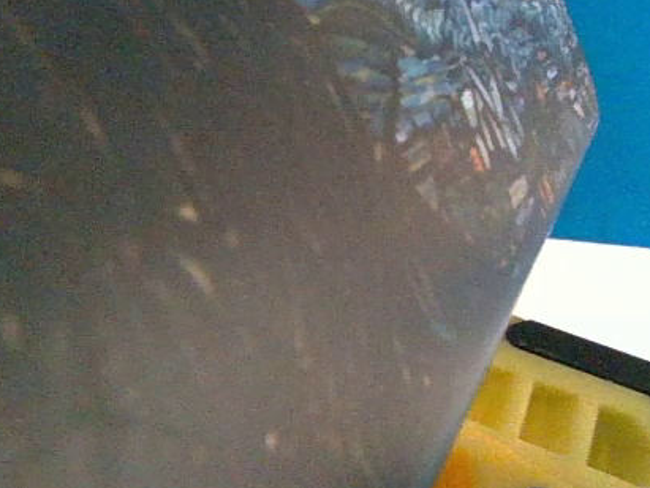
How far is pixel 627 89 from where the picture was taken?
0.567 meters

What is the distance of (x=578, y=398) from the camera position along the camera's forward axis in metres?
0.108

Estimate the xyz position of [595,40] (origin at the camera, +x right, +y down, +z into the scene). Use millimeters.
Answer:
(245, -185, 560)

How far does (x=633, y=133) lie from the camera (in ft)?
1.900

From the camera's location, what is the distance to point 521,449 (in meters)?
0.105

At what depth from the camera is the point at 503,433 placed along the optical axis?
10.6 centimetres

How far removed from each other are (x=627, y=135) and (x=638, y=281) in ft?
0.487

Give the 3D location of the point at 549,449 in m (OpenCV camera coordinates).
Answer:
(0.037, 0.034, 0.107)

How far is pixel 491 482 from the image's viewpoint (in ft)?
0.223

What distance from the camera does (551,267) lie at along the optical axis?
65.2 cm

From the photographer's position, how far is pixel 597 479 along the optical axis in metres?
0.102

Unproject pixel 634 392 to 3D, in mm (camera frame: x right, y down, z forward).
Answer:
(53, 25, 110)

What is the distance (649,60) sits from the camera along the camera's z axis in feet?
1.813
